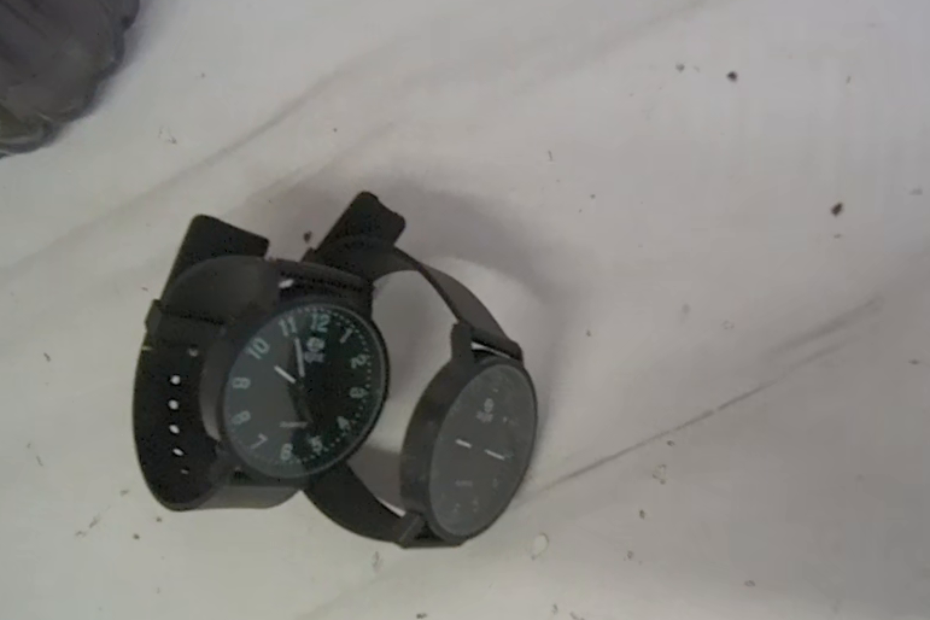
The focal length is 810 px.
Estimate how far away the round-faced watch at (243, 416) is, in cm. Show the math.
Physical span ~ 5.4 cm
Opposite edges: (209, 507), (302, 262)
Apparent span = sqrt((302 - 209)**2 + (507 - 262)**2) = 262 px
Distance from the camera = focal length * physical span / apparent span = 810 * 5.4 / 262 = 16.7 cm
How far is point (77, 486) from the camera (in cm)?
22.4
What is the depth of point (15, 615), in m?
0.220
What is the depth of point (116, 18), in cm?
23.7
